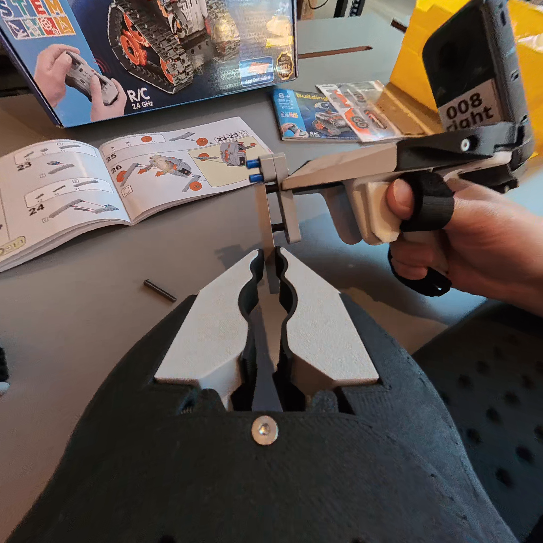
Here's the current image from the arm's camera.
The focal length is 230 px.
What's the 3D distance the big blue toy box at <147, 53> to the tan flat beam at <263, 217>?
It comes to 26.2 cm.

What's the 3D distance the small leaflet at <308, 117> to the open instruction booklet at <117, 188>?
It comes to 27.4 cm.

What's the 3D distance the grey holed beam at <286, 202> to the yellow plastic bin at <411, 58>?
It comes to 45.2 cm.

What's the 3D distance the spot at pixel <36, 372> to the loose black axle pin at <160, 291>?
It comes to 9.3 cm.

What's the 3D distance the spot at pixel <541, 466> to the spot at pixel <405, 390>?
It comes to 17.5 cm.

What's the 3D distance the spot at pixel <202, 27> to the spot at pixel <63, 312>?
It comes to 33.1 cm.

